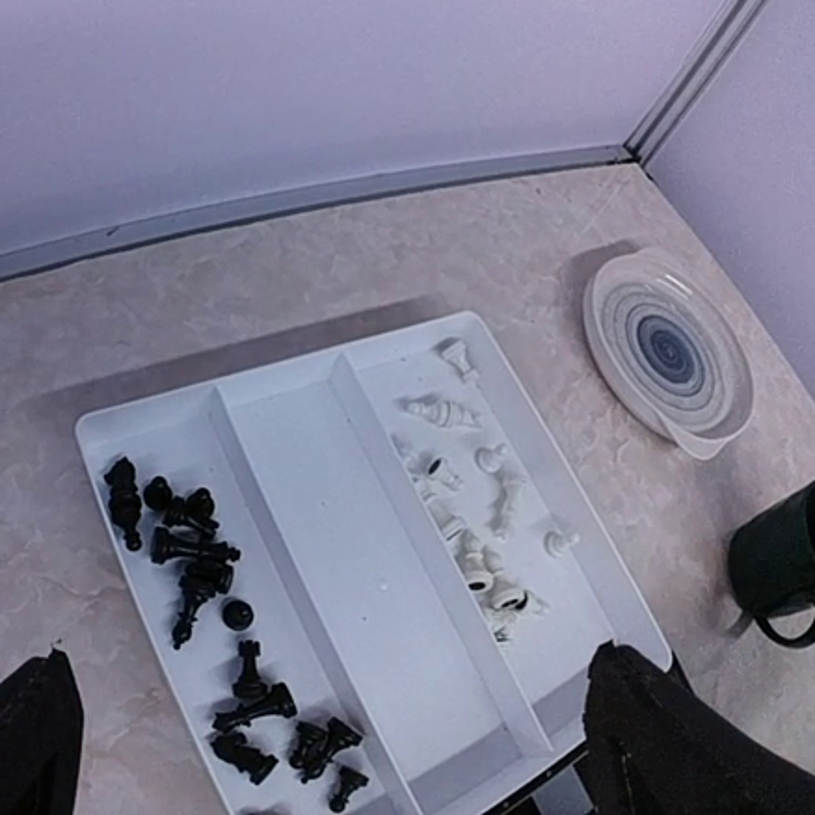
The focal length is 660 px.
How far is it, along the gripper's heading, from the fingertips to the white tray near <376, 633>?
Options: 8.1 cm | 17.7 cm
17.7 cm
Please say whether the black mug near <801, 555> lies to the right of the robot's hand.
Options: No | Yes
Yes
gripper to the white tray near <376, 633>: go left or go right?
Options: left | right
right
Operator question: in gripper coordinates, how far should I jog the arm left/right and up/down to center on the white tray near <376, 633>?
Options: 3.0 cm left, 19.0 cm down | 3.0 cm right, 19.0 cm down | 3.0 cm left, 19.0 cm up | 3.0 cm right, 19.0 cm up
3.0 cm right, 19.0 cm down
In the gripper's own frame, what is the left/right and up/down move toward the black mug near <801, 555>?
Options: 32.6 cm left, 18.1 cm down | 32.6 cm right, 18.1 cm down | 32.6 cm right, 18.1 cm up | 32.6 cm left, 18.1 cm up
32.6 cm right, 18.1 cm down
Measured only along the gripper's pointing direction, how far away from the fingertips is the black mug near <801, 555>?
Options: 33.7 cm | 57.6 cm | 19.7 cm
19.7 cm
